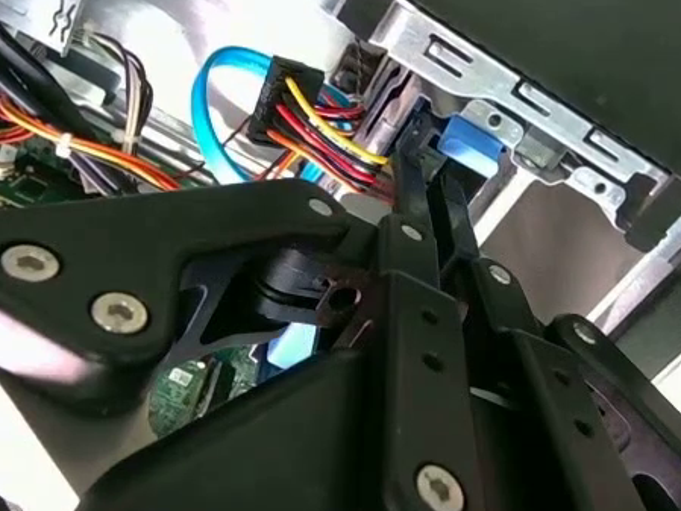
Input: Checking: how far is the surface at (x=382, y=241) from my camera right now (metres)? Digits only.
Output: 0.120
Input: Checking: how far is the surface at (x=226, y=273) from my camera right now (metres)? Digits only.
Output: 0.099
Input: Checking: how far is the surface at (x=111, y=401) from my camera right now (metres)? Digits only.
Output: 0.072
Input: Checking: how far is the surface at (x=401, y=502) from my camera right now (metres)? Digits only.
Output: 0.061
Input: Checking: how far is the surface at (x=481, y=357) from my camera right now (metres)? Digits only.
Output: 0.109
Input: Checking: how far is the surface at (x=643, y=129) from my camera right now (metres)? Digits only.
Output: 0.136
